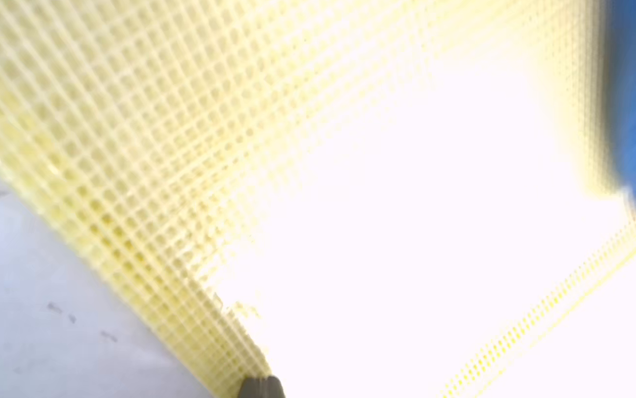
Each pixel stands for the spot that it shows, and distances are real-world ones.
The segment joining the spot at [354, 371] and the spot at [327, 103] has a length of 0.078 m.
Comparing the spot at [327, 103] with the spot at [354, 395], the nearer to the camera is the spot at [327, 103].
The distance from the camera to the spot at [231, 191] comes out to 0.070 m.
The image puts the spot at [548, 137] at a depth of 0.113 m.
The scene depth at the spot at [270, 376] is 0.089 m.
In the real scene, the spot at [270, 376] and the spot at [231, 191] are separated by 0.052 m, point to point.
